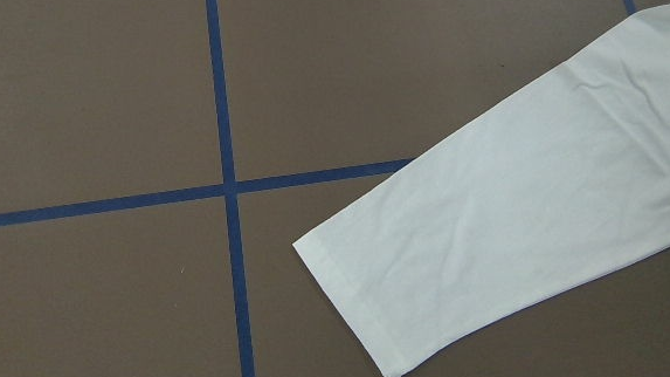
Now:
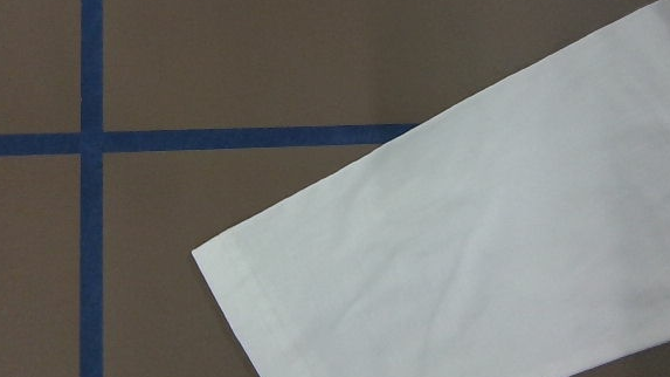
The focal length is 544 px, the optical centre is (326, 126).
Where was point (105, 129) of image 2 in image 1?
[237, 180]
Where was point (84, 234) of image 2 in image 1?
[231, 240]
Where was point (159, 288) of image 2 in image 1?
[276, 267]
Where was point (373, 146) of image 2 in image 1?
[390, 173]
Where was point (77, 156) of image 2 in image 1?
[223, 197]
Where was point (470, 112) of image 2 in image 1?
[446, 147]
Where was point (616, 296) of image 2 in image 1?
[559, 250]
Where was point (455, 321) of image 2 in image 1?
[456, 273]
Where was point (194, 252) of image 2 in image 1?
[294, 244]
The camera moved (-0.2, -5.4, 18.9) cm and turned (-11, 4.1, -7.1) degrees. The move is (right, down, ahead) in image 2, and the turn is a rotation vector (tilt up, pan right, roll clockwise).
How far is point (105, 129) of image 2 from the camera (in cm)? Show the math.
Same point in image 1: (237, 180)
Lens distortion: small
Corrected for the turn = (237, 180) rotated by (11, -4.1, 7.1) degrees = (197, 61)
Disparity in x = 197 − 105 = 92 px
Pixels from centre = 197 − 326 = -129 px
Depth = (focal length × move right − pixels from centre × move ahead) / disparity = (544 × (-0.2) − (-129) × 18.9) / 92 = (-108.8 − (-2438.1)) / 92 = 2329.3 / 92 = 25.3 cm
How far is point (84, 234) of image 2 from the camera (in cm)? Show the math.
Same point in image 1: (231, 240)
Lens distortion: small
Corrected for the turn = (231, 240) rotated by (11, -4.1, 7.1) degrees = (186, 120)
Disparity in y = 120 − 234 = -114 px
Pixels from centre = 120 − 126 = -6 px
Depth = (focal length × move down − pixels from centre × move ahead) / disparity = (544 × (-5.4) − (-6) × 18.9) / (-114) = (-2937.6 − (-113.4)) / (-114) = -2824.2 / (-114) = 24.8 cm
